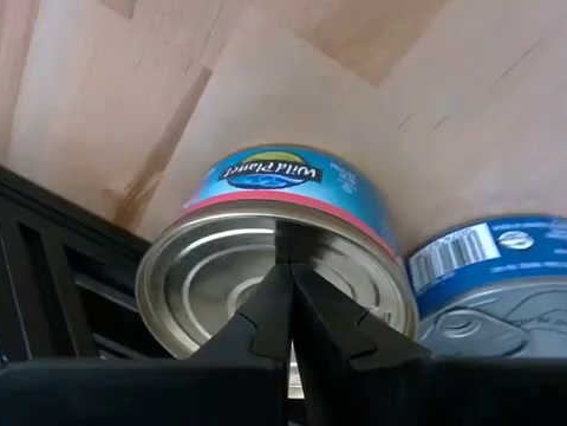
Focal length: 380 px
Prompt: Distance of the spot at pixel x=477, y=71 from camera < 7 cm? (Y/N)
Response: N

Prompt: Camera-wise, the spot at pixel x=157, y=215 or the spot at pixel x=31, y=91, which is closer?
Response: spot at pixel x=31, y=91

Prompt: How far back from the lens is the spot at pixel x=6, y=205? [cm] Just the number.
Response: 13.7

